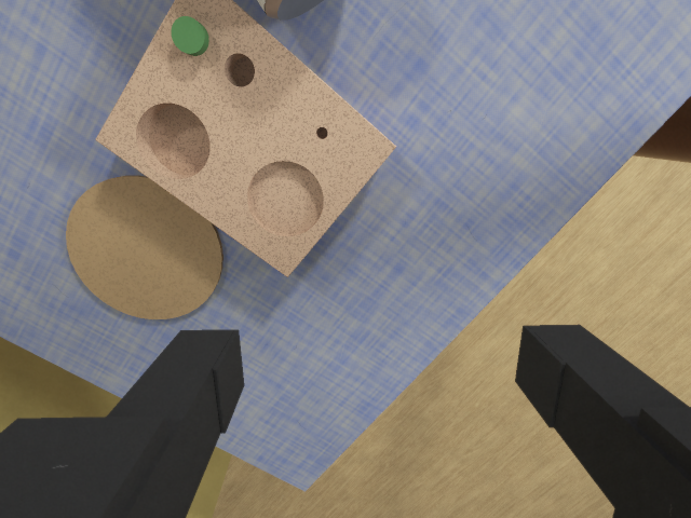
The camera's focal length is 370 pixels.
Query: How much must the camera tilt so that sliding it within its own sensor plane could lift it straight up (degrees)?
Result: 70
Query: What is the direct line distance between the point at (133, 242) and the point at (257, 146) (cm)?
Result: 11.6
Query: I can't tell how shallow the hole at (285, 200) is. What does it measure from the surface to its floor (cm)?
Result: 0.6
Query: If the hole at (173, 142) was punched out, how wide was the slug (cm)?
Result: 4.1
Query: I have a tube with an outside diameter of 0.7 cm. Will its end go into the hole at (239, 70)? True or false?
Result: true
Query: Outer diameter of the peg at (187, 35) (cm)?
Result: 1.6
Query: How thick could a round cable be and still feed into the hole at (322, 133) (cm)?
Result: 0.6
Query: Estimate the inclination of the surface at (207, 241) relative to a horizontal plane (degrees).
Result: 0
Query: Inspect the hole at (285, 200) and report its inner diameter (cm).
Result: 4.5
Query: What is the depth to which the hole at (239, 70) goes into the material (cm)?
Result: 1.5
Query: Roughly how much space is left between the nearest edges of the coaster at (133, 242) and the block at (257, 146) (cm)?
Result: 0.5
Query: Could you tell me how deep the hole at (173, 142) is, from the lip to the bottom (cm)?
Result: 1.5
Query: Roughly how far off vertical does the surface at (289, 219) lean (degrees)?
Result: 90
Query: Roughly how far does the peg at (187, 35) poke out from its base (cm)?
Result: 0.7
